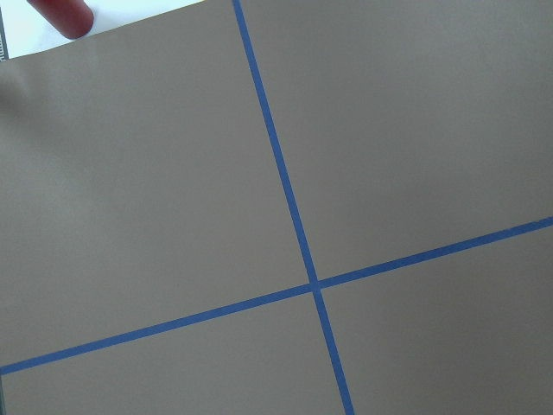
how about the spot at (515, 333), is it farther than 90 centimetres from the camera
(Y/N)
N
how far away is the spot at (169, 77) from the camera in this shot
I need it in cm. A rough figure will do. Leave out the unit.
53
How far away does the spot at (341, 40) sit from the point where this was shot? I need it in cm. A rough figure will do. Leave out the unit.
52
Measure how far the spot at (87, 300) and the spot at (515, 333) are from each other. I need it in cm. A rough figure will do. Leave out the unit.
50
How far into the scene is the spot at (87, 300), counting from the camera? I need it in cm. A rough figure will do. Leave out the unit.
49
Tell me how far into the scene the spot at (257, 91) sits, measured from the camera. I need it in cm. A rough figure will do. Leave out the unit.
52
